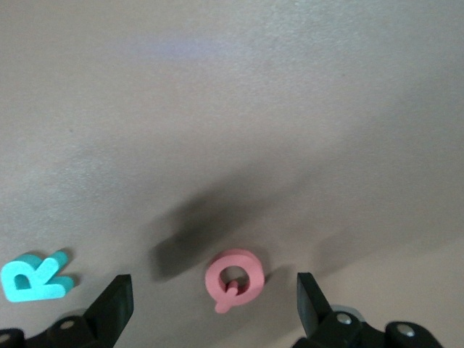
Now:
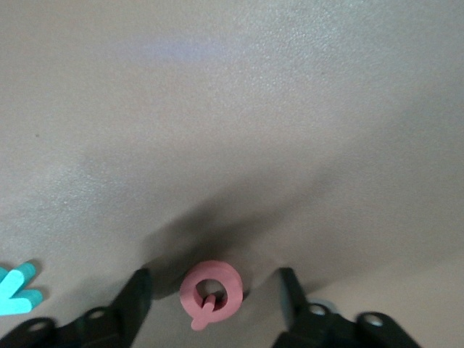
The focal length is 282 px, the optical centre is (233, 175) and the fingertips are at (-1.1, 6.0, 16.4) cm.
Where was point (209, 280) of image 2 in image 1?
[232, 267]
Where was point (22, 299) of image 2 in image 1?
[56, 285]
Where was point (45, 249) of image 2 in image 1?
[76, 238]
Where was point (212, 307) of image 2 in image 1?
[236, 291]
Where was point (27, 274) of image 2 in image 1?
[61, 261]
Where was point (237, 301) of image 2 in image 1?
[259, 285]
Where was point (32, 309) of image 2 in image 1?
[66, 294]
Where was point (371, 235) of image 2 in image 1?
[377, 223]
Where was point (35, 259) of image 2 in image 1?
[66, 247]
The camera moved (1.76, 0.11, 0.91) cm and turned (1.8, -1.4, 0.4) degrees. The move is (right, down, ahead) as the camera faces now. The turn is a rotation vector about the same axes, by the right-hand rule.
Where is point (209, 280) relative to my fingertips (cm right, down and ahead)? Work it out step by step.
Match in image 1: (232, 267)
Lens distortion: small
Corrected for the turn = (232, 267) rotated by (-1.8, 1.4, -0.4) degrees = (240, 277)
Disparity in x = 240 - 209 = 31 px
Pixels from centre = 240 - 233 = 7 px
Depth = (focal length * move right - pixels from centre * move ahead) / disparity = (282 * 1.76 - 7 * 0.91) / 31 = (496.32 - 6.37) / 31 = 489.95 / 31 = 15.8 cm
Right of the camera = (x - centre x) * depth / focal length = (209 - 233) * 15.8 / 282 = -1.3 cm
Down from the camera = (y - centre y) * depth / focal length = (280 - 175) * 15.8 / 282 = 5.9 cm
From the fingertips = (right, down, depth) - fingertips = (-1.3, 5.9, 15.8) - (-1.1, 6.0, 16.4) = (-0.2, -0.1, -0.6) cm
Would closing now pinch that exact spot? yes
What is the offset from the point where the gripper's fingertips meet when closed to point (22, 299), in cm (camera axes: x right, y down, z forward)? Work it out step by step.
Match in image 1: (56, 285)
Lens distortion: small
Corrected for the turn = (56, 285) rotated by (-1.8, 1.4, -0.4) degrees = (64, 295)
Disparity in x = 64 - 22 = 42 px
Pixels from centre = 64 - 233 = -169 px
Depth = (focal length * move right - pixels from centre * move ahead) / disparity = (282 * 1.76 - (-169) * 0.91) / 42 = (496.32 - (-153.79)) / 42 = 650.11 / 42 = 15.5 cm
Right of the camera = (x - centre x) * depth / focal length = (22 - 233) * 15.5 / 282 = -11.6 cm
Down from the camera = (y - centre y) * depth / focal length = (299 - 175) * 15.5 / 282 = 6.8 cm
From the fingertips = (right, down, depth) - fingertips = (-11.6, 6.8, 15.5) - (-1.1, 6.0, 16.4) = (-10.5, 0.8, -0.9) cm
Would closing now pinch that exact spot? no
